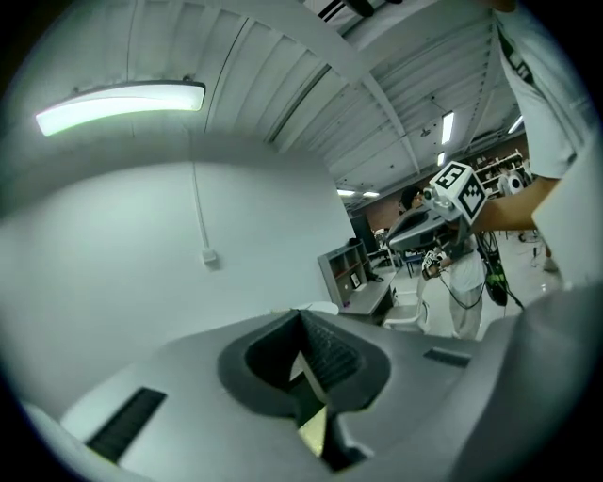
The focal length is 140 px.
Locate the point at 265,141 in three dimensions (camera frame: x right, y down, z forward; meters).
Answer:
(-0.411, -1.169, 1.479)

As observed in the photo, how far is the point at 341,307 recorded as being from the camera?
1.342 meters

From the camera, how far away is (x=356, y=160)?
2.504m

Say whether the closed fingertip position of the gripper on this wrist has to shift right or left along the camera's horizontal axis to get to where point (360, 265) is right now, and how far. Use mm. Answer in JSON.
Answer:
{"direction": "right", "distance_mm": 755}

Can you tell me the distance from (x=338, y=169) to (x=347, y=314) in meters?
2.664

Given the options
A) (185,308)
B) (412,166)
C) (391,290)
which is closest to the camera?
(185,308)

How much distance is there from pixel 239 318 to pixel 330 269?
2.980ft

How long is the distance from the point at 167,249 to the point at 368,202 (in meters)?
5.541

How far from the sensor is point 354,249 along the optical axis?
1.704 meters

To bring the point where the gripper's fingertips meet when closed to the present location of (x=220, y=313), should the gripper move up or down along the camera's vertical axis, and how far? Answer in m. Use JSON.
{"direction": "down", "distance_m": 0.439}

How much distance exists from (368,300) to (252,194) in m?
1.513

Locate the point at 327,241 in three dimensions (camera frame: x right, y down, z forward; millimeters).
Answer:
(318, 23, 1621)

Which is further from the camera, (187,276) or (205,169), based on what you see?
(205,169)

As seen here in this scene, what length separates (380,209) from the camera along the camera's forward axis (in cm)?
481.8

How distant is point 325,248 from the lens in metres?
1.568

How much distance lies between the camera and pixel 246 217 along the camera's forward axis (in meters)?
1.120

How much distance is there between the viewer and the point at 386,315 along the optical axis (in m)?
1.237

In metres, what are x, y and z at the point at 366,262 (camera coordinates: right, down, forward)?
(0.905, 0.307, 1.802)

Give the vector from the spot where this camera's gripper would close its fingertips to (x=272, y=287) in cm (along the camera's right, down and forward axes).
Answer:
(-22.3, 33.1, 98.1)

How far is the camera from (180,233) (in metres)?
0.796

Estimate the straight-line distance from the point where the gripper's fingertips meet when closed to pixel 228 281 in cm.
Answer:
97.9

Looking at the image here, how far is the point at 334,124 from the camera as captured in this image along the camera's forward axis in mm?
1530

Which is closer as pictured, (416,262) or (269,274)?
(269,274)

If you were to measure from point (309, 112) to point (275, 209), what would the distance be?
1.033 meters

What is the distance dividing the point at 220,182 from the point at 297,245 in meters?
0.886

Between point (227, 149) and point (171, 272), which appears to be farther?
point (227, 149)

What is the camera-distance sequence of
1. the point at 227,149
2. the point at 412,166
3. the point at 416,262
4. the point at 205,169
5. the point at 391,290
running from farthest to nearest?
the point at 412,166
the point at 416,262
the point at 391,290
the point at 227,149
the point at 205,169
